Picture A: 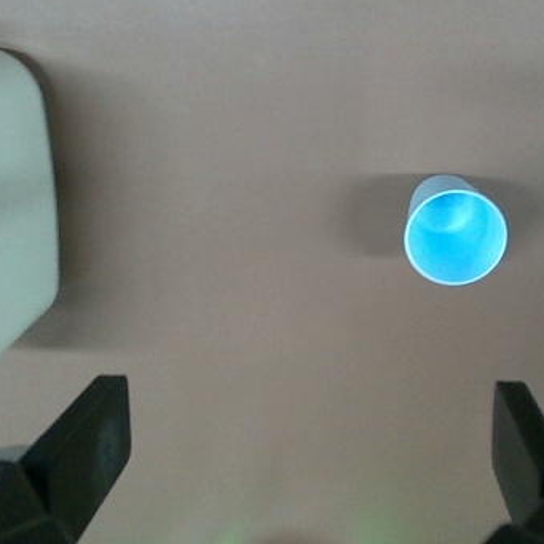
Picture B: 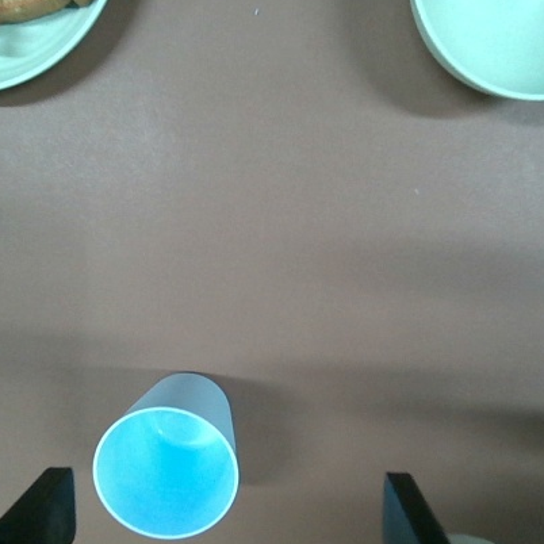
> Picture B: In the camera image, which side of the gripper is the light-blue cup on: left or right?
left
